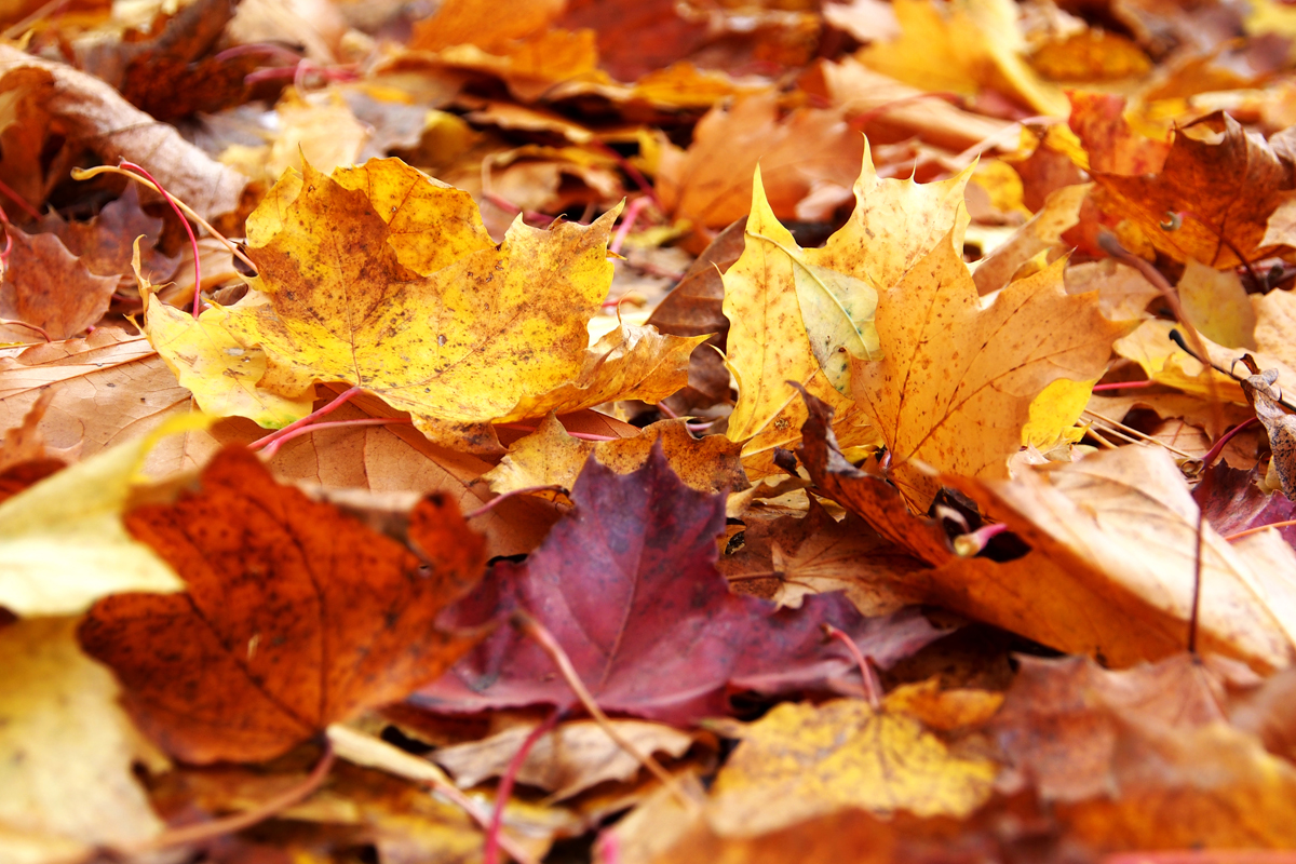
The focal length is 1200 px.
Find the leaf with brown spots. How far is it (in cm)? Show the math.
Location: (279, 616)
Edges: (92, 655), (481, 565)
Size in pixels = √((481 − 92)² + (655 − 565)²) = 399 px
Actual size ≈ 7.8 cm
Distance from the camera = focal length × actual size ÷ size in pixels = 1200 × 7.8 ÷ 399 = 23.5 cm
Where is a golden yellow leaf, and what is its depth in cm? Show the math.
Location: (842, 767)
Edges: (718, 774), (993, 765)
Size in pixels = √((993 − 718)² + (774 − 765)²) = 275 px
Actual size ≈ 5.3 cm
Distance from the camera = focal length × actual size ÷ size in pixels = 1200 × 5.3 ÷ 275 = 23.1 cm
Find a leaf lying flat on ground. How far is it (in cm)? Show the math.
Location: (648, 615)
Edges: (458, 610), (932, 630)
Size in pixels = √((932 − 458)² + (630 − 610)²) = 474 px
Actual size ≈ 10.2 cm
Distance from the camera = focal length × actual size ÷ size in pixels = 1200 × 10.2 ÷ 474 = 25.8 cm
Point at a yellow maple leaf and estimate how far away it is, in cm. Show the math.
Location: (439, 307)
Edges: (252, 257), (683, 369)
Size in pixels = √((683 − 252)² + (369 − 257)²) = 445 px
Actual size ≈ 11.6 cm
Distance from the camera = focal length × actual size ÷ size in pixels = 1200 × 11.6 ÷ 445 = 31.3 cm
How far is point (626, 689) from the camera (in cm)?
25.0
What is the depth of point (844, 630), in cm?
26.6
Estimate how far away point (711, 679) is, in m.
0.250
